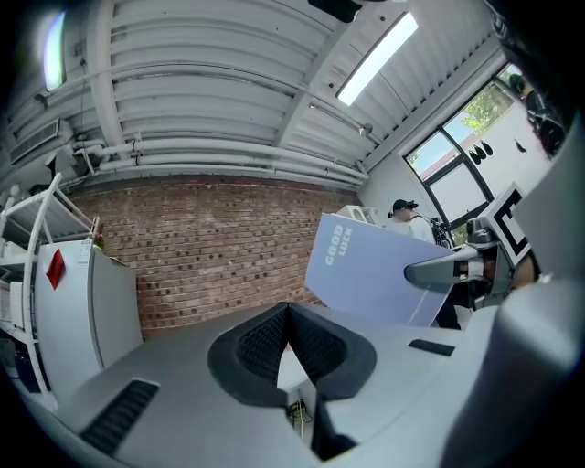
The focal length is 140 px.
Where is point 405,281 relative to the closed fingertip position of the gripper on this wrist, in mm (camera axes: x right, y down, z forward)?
(163, 18, 55)

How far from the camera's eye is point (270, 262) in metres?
1.30

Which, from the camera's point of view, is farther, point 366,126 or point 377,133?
point 377,133

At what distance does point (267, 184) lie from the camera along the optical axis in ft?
5.58

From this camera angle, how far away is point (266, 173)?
5.332 feet

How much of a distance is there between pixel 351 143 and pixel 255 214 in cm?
198.4

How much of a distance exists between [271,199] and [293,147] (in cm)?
86.6

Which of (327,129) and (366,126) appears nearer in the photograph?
(366,126)

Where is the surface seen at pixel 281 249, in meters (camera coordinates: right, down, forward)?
(-0.098, 0.163, 1.404)

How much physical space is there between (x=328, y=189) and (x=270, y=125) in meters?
1.38

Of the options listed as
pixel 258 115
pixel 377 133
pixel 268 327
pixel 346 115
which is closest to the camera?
pixel 268 327

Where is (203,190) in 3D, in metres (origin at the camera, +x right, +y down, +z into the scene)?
(-0.915, -0.458, 1.275)

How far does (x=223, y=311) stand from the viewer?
946mm

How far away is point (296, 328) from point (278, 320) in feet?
0.05

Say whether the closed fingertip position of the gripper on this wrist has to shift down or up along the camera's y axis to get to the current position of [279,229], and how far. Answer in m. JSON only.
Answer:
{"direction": "up", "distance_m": 0.100}

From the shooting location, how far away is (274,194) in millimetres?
1686

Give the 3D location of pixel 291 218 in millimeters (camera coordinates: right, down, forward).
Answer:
(6, -182, 1634)

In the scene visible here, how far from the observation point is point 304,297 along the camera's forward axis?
1.30 m

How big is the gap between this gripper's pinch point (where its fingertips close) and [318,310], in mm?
23

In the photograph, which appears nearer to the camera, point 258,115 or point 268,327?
point 268,327

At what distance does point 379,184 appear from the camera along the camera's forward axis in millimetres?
2312

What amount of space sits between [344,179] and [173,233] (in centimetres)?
245.8

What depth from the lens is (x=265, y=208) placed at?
152.9cm

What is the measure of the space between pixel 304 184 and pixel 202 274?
5.892ft

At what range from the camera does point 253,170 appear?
150.7 cm

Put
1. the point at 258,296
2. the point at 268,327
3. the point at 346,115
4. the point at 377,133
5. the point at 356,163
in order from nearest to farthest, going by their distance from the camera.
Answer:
the point at 268,327, the point at 258,296, the point at 346,115, the point at 377,133, the point at 356,163

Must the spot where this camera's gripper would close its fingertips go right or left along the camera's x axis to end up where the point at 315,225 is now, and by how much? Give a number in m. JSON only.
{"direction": "right", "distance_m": 0.320}
